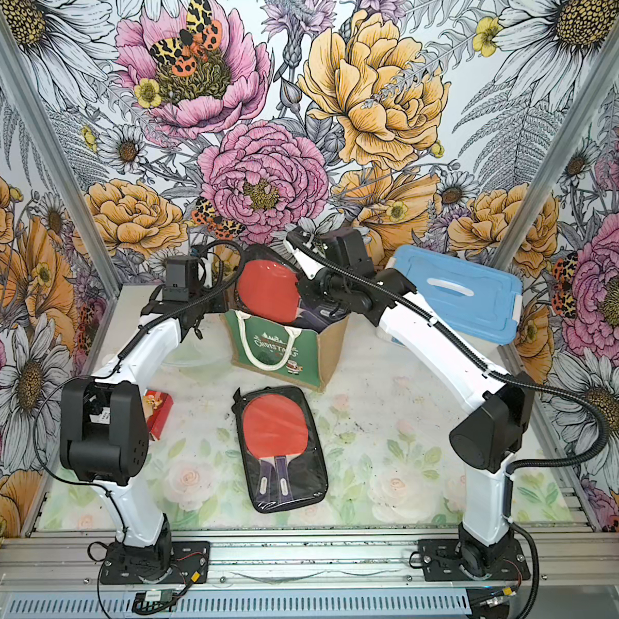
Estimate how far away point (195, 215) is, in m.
1.10
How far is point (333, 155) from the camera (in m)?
0.97
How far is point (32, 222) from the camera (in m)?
0.88
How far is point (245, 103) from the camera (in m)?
0.88
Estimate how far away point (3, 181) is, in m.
0.78
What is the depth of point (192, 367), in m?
1.04
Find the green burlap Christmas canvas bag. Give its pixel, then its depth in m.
(294, 354), 0.940 m
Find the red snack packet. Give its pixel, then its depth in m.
(157, 405), 0.928 m
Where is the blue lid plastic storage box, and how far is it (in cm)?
(486, 304), 95.0 cm
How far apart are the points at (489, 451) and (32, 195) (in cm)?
101.7
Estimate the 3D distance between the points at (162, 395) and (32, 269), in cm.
40.6
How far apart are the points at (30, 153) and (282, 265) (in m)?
0.62
